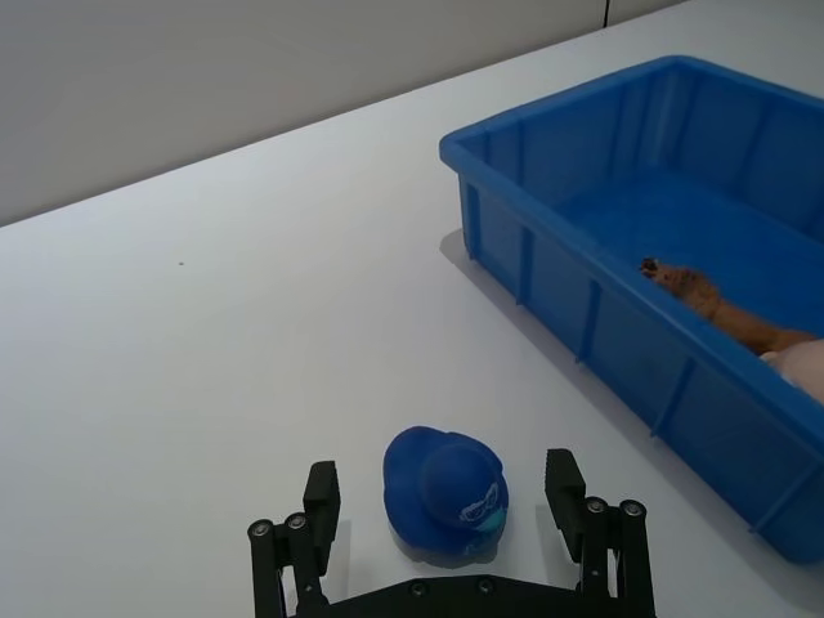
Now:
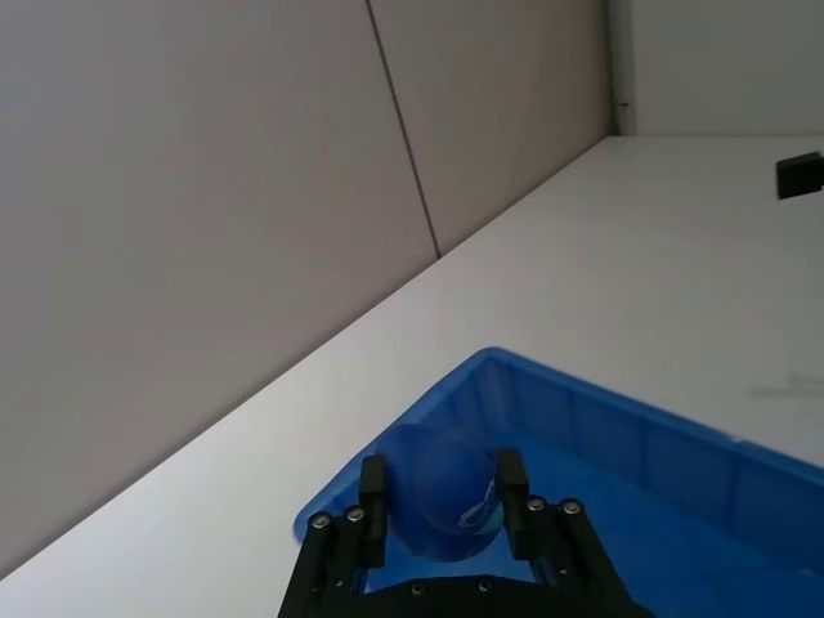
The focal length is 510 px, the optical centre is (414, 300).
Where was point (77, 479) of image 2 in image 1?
[208, 113]
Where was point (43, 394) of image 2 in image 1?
out of view
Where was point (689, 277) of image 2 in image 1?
out of view
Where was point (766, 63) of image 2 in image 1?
out of view
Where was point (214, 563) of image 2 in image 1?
[328, 206]
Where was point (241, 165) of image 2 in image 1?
out of view
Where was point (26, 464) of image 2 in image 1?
[168, 73]
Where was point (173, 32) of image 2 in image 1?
out of view
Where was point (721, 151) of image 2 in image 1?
out of view
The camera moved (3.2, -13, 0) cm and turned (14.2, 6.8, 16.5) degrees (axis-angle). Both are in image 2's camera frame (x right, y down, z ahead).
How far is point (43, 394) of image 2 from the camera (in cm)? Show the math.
Match in image 1: out of view, so can't triangulate
Depth ~ 36.2 cm
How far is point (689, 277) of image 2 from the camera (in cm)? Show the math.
Match in image 1: out of view, so can't triangulate
Depth ~ 47.3 cm
